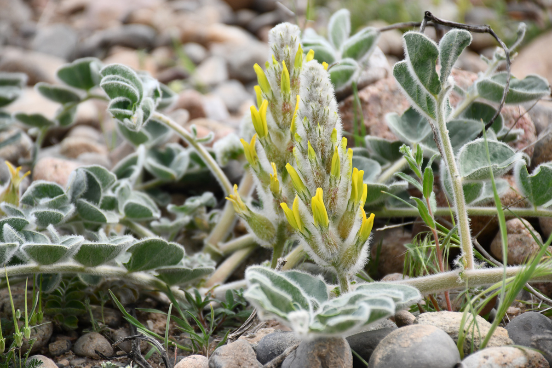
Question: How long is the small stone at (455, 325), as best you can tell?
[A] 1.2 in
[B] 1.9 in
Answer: [B]

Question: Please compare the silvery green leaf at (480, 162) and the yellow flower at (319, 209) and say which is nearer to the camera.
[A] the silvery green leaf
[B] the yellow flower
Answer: [B]

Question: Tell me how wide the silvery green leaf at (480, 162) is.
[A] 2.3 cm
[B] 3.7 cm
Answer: [A]

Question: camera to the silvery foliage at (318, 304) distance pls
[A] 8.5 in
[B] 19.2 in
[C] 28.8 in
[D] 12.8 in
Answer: [D]

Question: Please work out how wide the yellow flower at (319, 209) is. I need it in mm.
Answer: 6 mm

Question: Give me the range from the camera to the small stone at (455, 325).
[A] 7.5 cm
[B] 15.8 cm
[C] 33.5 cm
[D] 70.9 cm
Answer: [C]

